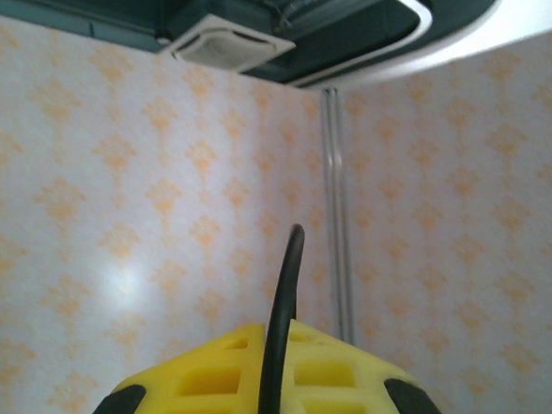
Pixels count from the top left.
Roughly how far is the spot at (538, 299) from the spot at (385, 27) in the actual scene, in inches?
Approx. 118.0 inches
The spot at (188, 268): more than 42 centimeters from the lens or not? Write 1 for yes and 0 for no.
1
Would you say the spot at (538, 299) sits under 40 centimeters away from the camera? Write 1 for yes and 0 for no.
0
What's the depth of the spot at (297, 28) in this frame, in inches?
Approx. 128.1 inches
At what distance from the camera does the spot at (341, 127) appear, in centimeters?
Approx. 83.5 centimeters
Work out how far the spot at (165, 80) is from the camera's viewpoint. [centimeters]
Approx. 56.8 centimeters
